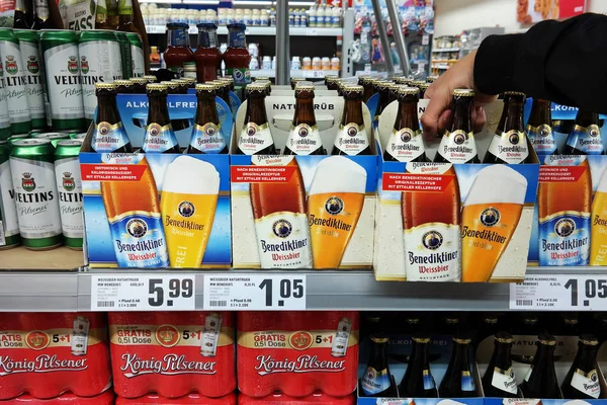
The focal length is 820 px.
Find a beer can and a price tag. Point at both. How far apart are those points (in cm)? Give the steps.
Beer can: at (35, 193), depth ≈ 122.9 cm
Price tag: at (143, 293), depth ≈ 116.7 cm
Offset in the image plane ≈ 22.4 cm
Depth offset = 122.9 - 116.7 = 6.2 cm
Distance = √(offset in the image plane² + depth offset²) = √(22.4² + 6.2²) = 23.2 cm
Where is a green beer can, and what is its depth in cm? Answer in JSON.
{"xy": [70, 191], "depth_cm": 123.1}
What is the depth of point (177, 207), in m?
1.154
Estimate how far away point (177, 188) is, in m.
1.145
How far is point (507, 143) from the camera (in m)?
1.142
